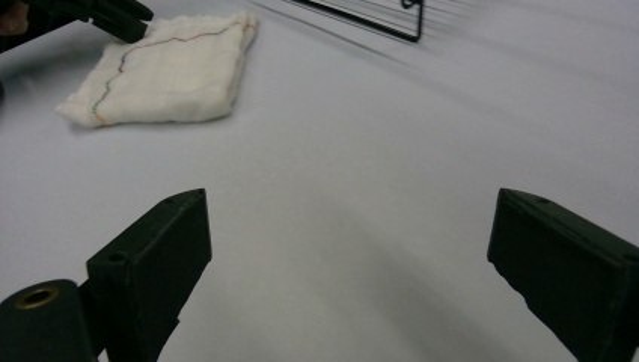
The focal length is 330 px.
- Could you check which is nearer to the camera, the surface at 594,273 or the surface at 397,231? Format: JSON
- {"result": "surface at 594,273"}
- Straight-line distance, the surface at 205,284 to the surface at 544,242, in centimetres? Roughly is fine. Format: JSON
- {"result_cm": 15}
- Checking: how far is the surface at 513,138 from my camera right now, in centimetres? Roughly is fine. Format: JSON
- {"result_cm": 19}
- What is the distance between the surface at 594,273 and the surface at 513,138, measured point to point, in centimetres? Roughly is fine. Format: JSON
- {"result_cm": 14}
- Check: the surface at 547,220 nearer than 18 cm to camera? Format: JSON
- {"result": true}
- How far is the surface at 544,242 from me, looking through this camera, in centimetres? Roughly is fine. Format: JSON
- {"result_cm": 8}
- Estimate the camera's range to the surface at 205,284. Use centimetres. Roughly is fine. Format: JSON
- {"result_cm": 16}
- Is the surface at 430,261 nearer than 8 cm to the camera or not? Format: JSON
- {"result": false}
